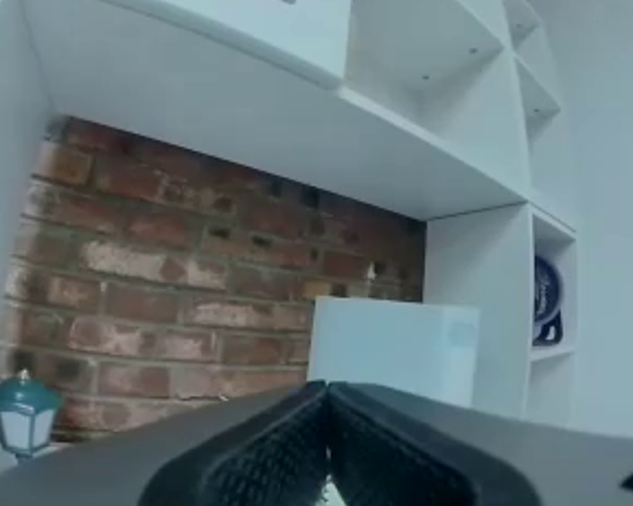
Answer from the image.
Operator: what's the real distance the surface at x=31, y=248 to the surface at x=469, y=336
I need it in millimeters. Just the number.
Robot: 573
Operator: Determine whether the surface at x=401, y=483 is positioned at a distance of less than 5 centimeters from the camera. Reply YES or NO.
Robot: NO.
